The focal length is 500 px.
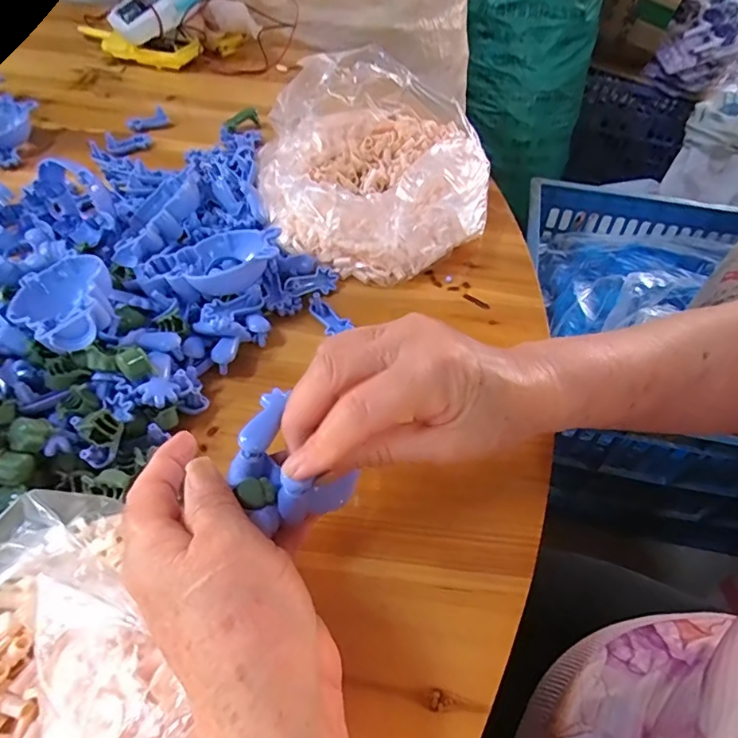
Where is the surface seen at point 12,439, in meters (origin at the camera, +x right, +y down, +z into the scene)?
(-0.177, 0.036, 0.263)

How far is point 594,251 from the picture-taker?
3.704 feet

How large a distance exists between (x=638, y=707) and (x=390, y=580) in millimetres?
177

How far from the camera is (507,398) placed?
0.211 metres

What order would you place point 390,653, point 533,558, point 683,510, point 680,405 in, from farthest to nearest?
point 683,510 > point 680,405 > point 533,558 > point 390,653

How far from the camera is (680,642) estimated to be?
314 millimetres

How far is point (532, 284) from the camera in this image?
388mm

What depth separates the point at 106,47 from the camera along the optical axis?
25.92 inches

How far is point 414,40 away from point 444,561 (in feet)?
2.497

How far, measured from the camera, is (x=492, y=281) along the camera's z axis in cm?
38.9

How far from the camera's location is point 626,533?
3.307 feet

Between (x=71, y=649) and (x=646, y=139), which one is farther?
(x=646, y=139)

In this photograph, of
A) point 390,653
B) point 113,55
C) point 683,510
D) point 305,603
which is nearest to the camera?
point 305,603

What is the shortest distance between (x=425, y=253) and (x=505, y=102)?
1205mm

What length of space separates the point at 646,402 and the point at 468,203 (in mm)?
206

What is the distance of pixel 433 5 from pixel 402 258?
0.560 metres

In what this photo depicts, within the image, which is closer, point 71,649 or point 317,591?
point 71,649

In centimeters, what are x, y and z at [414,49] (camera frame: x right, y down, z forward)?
(7.1, -46.6, 76.1)

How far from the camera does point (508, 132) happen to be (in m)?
1.403

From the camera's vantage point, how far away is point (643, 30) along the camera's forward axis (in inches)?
57.64

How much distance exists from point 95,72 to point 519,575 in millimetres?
710

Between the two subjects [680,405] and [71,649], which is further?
[680,405]

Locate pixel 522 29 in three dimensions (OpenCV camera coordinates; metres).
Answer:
(0.396, -0.855, 1.295)
